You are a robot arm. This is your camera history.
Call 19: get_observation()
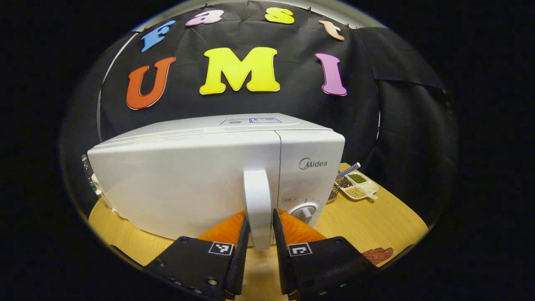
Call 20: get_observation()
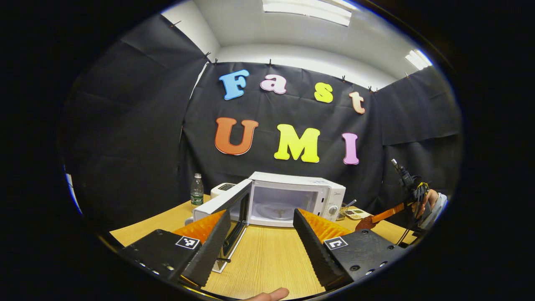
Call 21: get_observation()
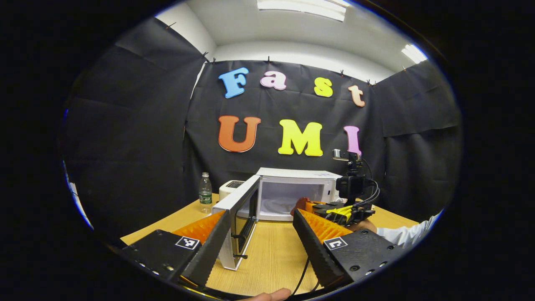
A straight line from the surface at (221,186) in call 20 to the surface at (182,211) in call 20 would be 24.6 centimeters long.
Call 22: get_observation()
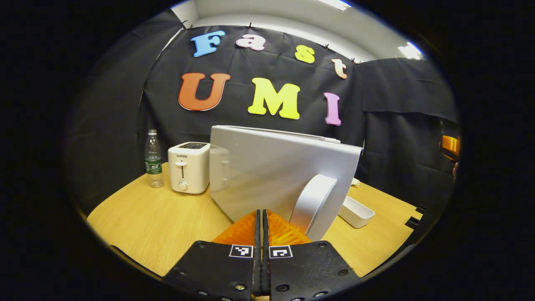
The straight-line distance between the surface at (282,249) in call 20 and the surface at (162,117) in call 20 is 102.2 centimeters.
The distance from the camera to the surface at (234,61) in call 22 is 69.2 centimeters.
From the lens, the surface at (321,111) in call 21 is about 100.2 centimeters away.
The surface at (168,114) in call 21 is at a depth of 69.5 centimeters.
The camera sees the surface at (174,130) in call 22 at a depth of 64.8 centimeters.
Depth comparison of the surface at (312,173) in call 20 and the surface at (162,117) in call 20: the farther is the surface at (312,173) in call 20.
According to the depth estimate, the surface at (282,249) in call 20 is 32.4 centimeters from the camera.
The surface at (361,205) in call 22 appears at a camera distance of 30.9 centimeters.
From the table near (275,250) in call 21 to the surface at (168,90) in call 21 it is 114.8 centimeters.
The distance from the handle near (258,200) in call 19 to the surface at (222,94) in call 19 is 55.6 centimeters.
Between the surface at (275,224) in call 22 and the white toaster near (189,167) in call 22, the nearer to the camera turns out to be the surface at (275,224) in call 22.
